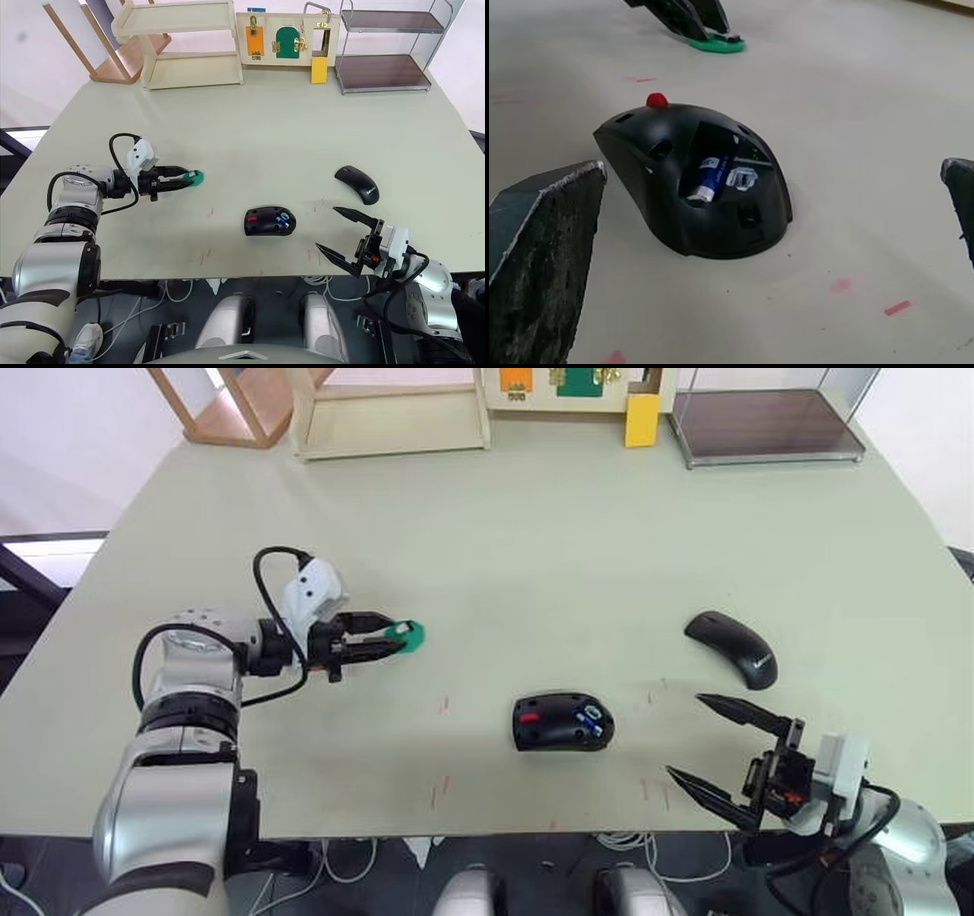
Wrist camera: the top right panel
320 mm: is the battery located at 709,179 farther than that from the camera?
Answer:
No
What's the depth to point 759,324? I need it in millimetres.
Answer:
Roughly 159 mm.
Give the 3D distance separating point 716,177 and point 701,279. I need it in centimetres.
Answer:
Roughly 4.2 cm.
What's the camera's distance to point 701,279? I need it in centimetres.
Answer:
Looks like 17.4 cm.
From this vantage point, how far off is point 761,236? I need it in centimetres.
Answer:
Roughly 18.9 cm.
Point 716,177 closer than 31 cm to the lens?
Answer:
Yes
